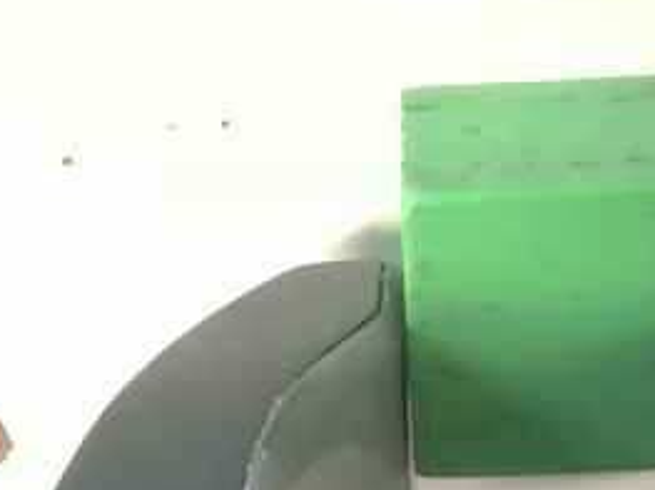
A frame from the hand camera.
Q: Are the camera and the bench located at column 103, row 65 separated by more than 30 cm?
A: nope
Q: Compare the depth of pixel column 275, row 187 and pixel column 554, row 247. Which is farther?
A: pixel column 275, row 187
Q: What is the distance between the camera and pixel column 414, row 36? (in centimeters) Leave out the unit.
A: 13.7
Q: Where along the depth axis is pixel column 255, row 187, counting from the camera? (in centimeters) Leave out the unit.
A: 14.8
Q: Say how far the bench located at column 103, row 65 is from pixel column 554, row 247. (in centimeters) Leave out the unit.
A: 7.2
